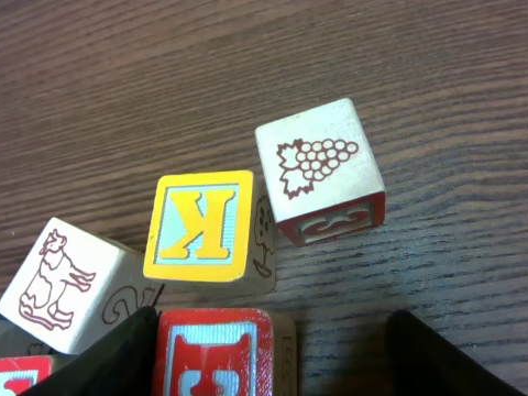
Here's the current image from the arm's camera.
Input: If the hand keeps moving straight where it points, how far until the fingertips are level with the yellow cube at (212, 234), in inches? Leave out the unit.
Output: 0.4
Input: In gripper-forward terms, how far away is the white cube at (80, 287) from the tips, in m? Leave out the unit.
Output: 0.007
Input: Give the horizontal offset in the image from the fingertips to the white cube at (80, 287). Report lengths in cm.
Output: 5.6 left
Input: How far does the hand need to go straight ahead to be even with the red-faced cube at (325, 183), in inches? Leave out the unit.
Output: 0.6
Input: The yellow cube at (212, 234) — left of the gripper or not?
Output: yes
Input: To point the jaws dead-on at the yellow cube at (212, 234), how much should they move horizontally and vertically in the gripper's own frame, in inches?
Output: 0.7 left and 0.9 up
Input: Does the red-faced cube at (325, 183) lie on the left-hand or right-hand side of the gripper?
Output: right
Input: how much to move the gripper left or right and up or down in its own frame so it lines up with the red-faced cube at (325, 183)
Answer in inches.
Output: 0.4 right and 1.4 up
